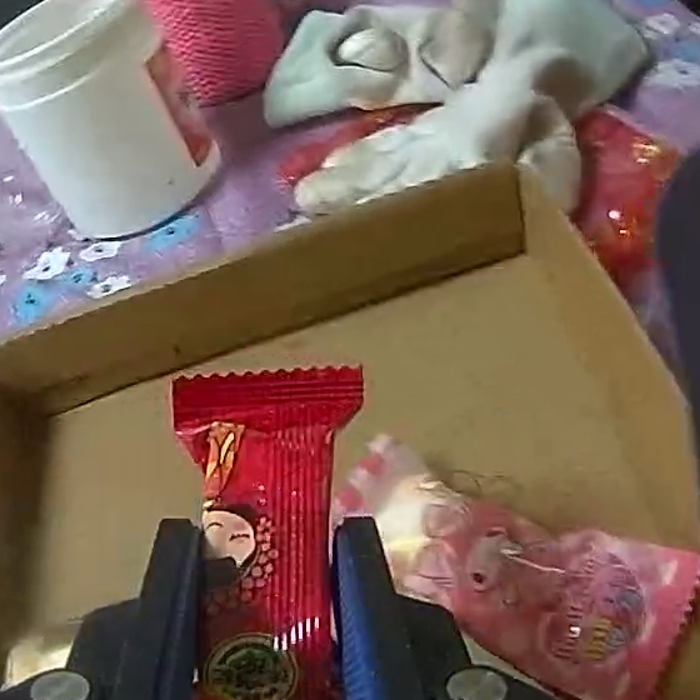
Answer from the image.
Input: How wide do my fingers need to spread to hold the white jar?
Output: Close to 80mm.
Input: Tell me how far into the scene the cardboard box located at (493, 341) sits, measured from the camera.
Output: Close to 236mm.
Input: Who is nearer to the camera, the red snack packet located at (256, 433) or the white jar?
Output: Pretty sure it's the red snack packet.
